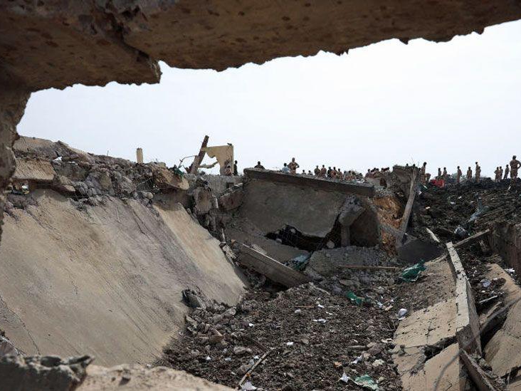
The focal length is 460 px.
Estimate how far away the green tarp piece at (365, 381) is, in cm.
535.9
